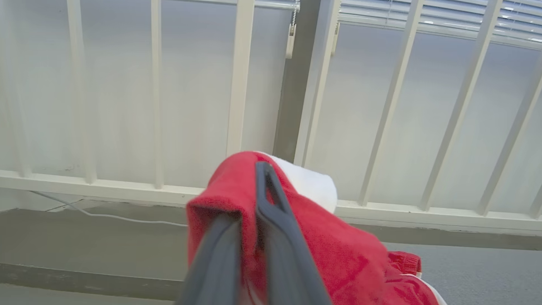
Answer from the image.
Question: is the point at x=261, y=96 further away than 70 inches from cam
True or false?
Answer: False

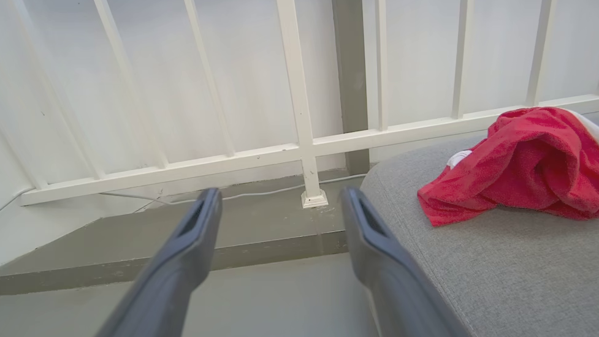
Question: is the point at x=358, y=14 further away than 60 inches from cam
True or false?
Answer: False

